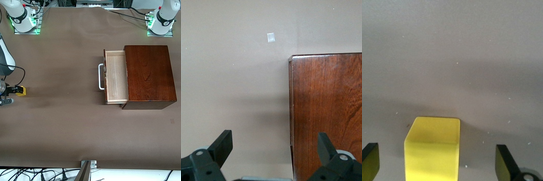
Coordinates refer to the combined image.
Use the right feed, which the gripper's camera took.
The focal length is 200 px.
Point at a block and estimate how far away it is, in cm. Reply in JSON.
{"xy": [432, 154], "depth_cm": 17.6}
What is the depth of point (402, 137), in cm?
23.2
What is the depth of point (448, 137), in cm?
18.5
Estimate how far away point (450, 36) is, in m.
0.20
